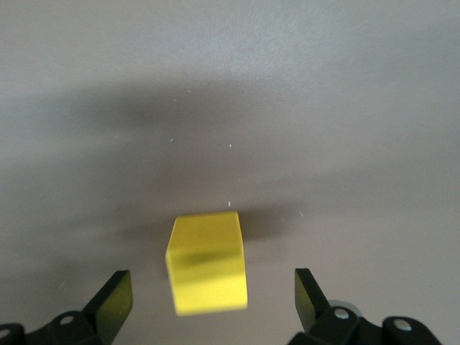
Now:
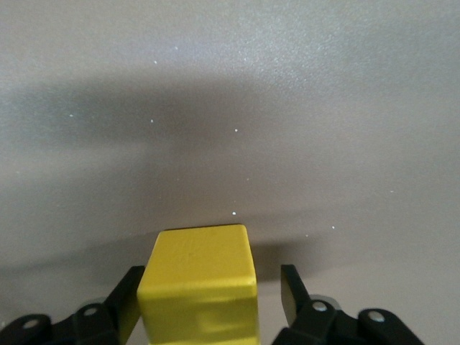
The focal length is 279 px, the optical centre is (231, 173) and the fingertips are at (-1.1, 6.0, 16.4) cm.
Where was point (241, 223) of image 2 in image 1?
[234, 210]
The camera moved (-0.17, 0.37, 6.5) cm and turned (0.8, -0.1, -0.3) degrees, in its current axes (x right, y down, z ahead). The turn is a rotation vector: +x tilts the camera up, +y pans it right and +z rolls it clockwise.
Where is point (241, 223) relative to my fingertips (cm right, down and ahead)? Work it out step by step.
In image 1: (234, 210)
Lens distortion: small
With the camera's turn undone = (234, 210) rotated by (-0.8, 0.1, 0.3) degrees = (234, 214)
Disparity in y = 214 - 223 = -9 px, too small to triangulate
Estimated depth ≈ 16.3 cm
Right of the camera = (x - centre x) · depth / focal length = (241 - 231) · 16.3 / 279 = 0.6 cm
Down from the camera = (y - centre y) · depth / focal length = (223 - 173) · 16.3 / 279 = 2.9 cm
Offset = (right, down, depth) - fingertips = (0.6, 2.9, 16.3) - (-1.1, 6.0, 16.4) = (1.7, -3.1, -0.1) cm
Would closing now pinch that exact spot? no
